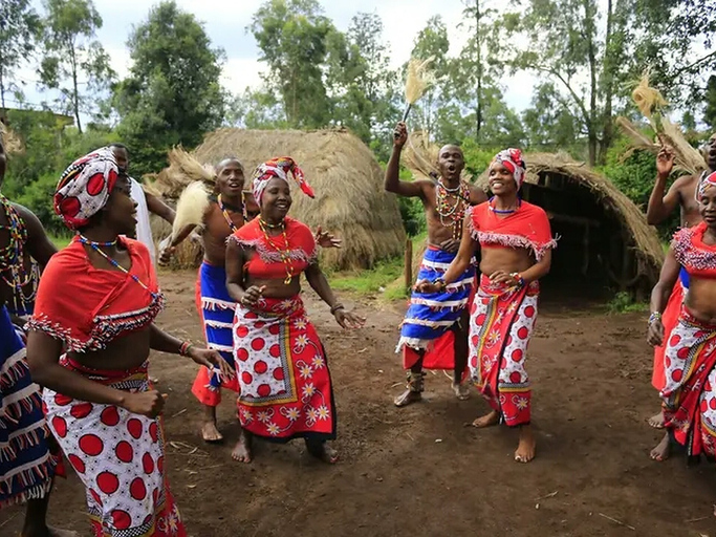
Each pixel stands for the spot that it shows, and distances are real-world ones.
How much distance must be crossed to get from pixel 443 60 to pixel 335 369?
20.3 metres

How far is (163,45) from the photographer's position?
63.0 ft

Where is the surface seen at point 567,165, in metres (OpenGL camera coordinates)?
(2.72, 1.34, -8.14)

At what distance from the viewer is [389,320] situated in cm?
809

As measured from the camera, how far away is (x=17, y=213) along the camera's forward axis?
9.34 ft

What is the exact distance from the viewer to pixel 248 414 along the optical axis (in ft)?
12.6

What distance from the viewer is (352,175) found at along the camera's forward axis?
12641mm

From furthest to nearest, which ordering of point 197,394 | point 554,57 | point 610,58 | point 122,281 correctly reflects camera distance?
1. point 554,57
2. point 610,58
3. point 197,394
4. point 122,281

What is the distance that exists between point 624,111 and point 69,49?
19.2 meters

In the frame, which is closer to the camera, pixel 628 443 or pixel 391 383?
pixel 628 443

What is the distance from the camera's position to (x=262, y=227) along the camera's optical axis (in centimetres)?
376

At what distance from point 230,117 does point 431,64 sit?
18.4 m

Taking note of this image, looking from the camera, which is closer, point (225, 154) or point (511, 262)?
point (511, 262)

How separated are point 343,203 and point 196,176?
7.57 metres

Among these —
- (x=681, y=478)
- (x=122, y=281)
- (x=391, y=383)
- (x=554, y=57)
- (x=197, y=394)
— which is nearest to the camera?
(x=122, y=281)

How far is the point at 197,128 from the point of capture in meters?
20.1

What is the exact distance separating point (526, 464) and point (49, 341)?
2932 millimetres

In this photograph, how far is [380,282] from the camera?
35.2ft

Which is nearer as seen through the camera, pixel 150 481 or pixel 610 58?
pixel 150 481

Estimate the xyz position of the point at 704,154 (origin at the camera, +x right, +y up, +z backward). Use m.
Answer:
(2.29, 0.75, -4.15)

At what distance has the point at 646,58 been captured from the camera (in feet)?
25.0

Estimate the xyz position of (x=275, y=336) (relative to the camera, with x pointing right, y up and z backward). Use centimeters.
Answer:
(-50, -40, -375)

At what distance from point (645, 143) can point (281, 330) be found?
3.47m
